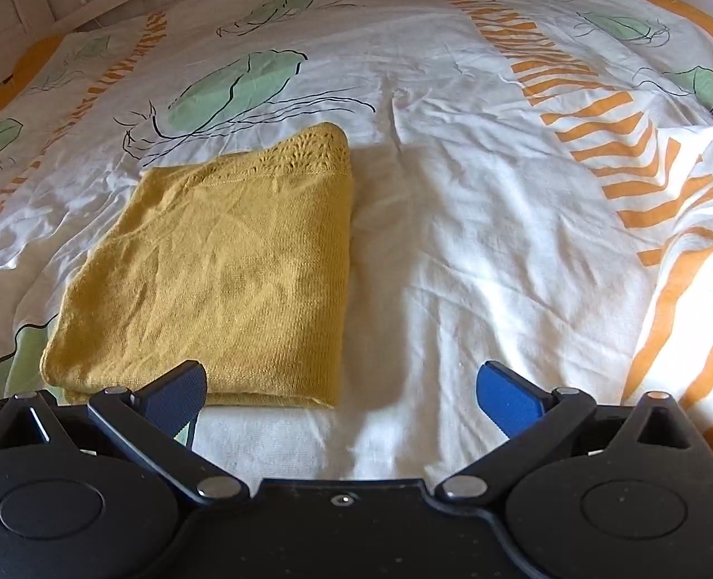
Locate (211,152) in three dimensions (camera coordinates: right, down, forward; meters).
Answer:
(-0.161, -0.151, 0.426)

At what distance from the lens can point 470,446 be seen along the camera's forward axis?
0.559ft

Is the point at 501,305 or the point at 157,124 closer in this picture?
the point at 501,305

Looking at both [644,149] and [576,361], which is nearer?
[576,361]

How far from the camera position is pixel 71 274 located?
1.068 ft

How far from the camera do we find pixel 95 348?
226 millimetres

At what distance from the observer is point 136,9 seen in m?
1.032

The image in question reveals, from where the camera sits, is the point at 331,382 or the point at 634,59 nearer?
the point at 331,382

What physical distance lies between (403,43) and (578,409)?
1.857 ft

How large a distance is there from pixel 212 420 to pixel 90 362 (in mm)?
97

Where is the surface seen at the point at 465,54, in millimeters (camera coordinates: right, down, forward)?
(138, -291, 449)

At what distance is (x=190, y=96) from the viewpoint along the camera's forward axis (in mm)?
572

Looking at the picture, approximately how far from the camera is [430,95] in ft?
1.311

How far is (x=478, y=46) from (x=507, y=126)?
219 millimetres

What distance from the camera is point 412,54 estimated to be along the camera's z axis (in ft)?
1.570

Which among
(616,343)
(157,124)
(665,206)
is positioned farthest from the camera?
(157,124)

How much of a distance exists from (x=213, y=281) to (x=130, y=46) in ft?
3.836

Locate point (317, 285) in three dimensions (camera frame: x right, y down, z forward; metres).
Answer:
(-0.020, -0.002, 0.216)

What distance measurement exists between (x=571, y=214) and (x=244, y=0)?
3.768ft

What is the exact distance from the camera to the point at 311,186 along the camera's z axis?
263mm

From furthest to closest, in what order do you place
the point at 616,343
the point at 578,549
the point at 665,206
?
the point at 665,206 > the point at 616,343 > the point at 578,549

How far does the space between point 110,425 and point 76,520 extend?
0.030 meters

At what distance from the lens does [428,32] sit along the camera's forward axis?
525mm
